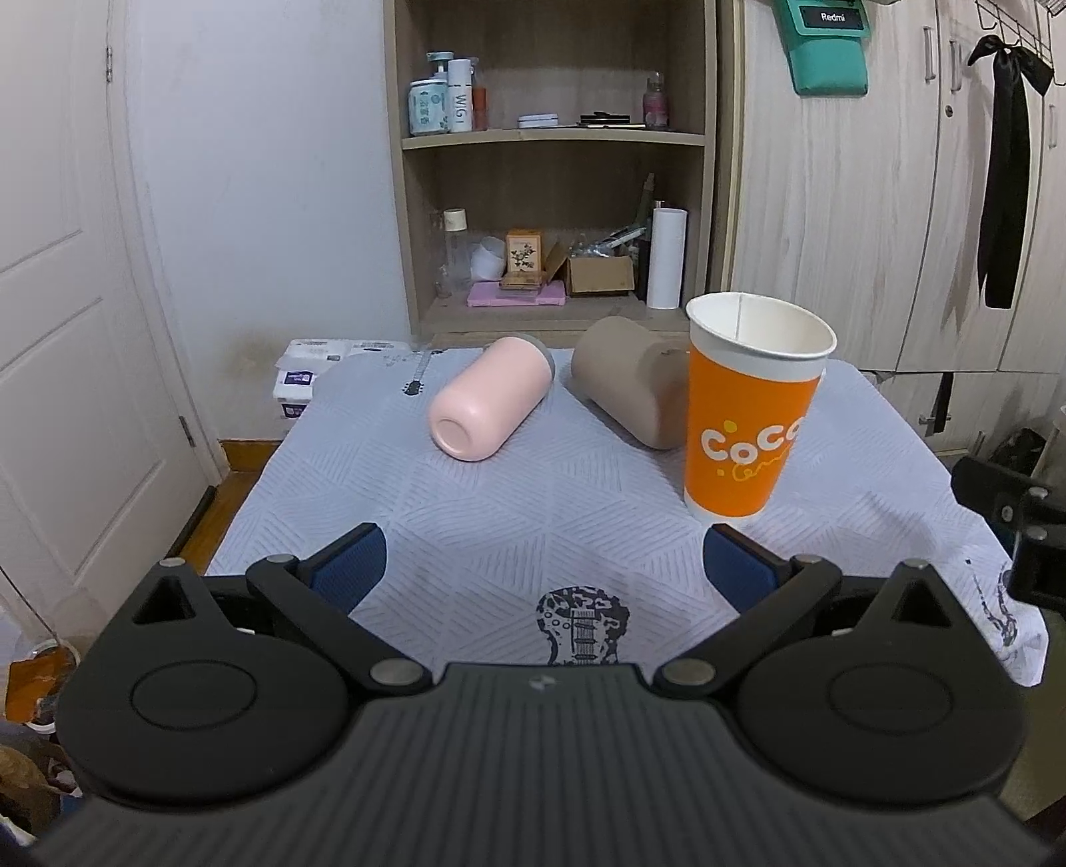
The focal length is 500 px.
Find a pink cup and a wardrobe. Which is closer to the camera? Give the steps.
Pink cup: pixel (486, 401), depth ≈ 35.1 cm
Wardrobe: pixel (857, 212), depth ≈ 61.9 cm
Compare the depths: 35.1 < 61.9
Closer to the camera: pink cup
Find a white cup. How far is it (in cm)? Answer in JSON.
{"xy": [486, 260], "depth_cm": 93.1}
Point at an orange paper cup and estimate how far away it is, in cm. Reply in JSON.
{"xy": [757, 359], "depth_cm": 23.1}
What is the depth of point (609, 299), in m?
0.886
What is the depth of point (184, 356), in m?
1.205
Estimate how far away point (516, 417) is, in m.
0.378
